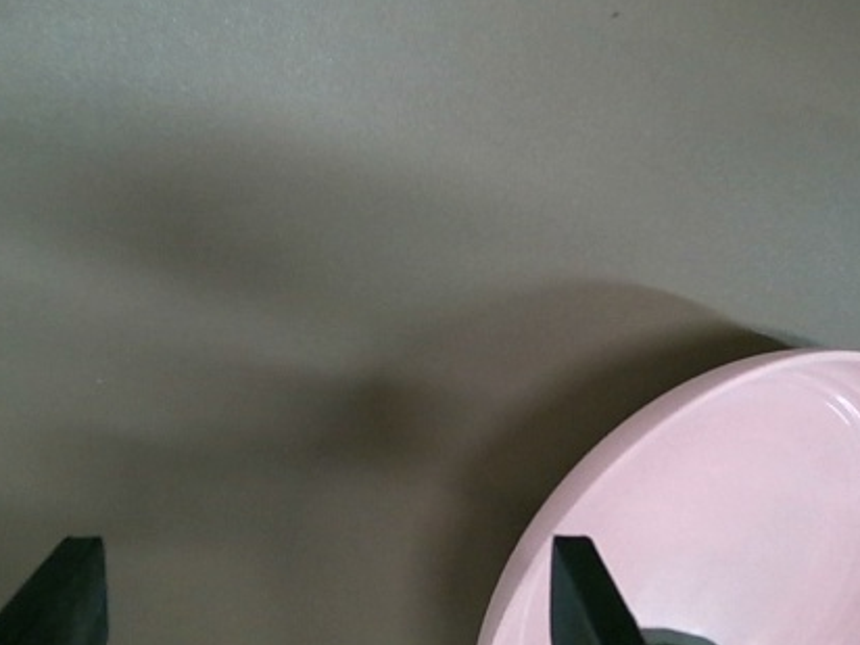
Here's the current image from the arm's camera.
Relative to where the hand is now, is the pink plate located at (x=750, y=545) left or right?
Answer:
Right.
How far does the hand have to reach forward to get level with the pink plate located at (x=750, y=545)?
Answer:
12.5 cm.
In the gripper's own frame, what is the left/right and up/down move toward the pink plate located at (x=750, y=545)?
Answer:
14.5 cm right, then 5.6 cm down.
